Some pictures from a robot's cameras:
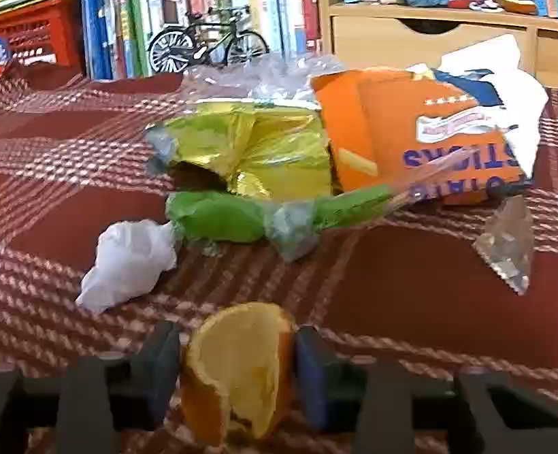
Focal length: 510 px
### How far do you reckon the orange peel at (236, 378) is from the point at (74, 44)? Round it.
70cm

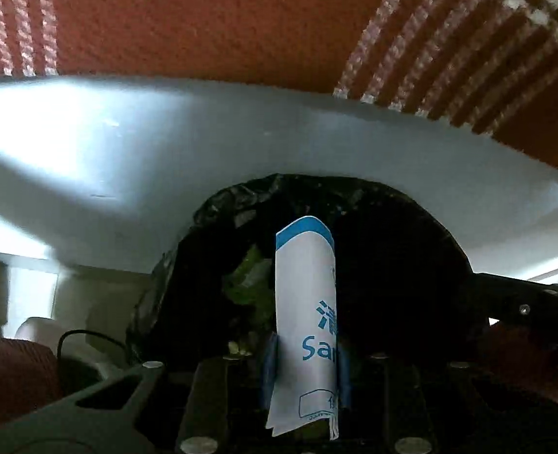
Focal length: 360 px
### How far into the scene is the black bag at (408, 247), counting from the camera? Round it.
30cm

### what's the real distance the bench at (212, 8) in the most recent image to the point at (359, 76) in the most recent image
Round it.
7cm

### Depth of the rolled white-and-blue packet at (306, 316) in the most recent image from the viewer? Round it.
14cm

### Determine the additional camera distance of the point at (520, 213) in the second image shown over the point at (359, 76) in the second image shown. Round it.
18cm

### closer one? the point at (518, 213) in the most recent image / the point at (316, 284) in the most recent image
the point at (316, 284) in the most recent image

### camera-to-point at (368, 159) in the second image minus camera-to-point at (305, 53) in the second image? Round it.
14cm

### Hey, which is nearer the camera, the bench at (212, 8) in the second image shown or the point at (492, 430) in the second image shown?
the point at (492, 430) in the second image shown

